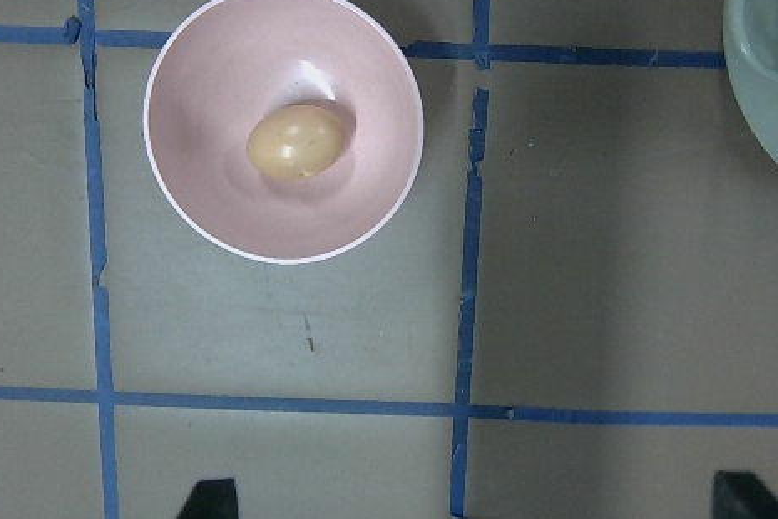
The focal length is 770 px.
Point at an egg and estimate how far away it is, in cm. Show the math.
Position in the image: (298, 141)
Edges: (246, 151), (346, 131)
Apparent span = √((346 − 246)² + (151 − 131)²) = 102 px
Actual span ≈ 5.6 cm
Depth = focal length × actual span / apparent span = 770 × 5.6 / 102 = 42.3 cm
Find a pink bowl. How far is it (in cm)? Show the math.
Position in the image: (268, 47)
Edges: (144, 123), (422, 123)
Apparent span = 422 − 144 = 278 px
Actual span ≈ 14.4 cm
Depth = focal length × actual span / apparent span = 770 × 14.4 / 278 = 39.9 cm
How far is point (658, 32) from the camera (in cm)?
43.8
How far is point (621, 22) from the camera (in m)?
0.44
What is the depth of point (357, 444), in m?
0.51
